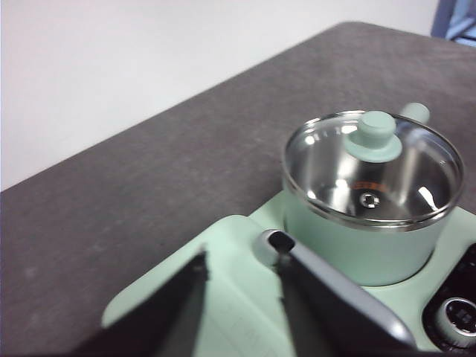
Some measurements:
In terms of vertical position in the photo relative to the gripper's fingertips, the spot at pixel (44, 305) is further down.
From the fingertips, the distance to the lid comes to 23.3 cm.
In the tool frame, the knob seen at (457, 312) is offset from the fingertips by 17.0 cm to the right, 12.4 cm down and 11.2 cm forward.
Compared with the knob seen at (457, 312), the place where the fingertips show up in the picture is higher.
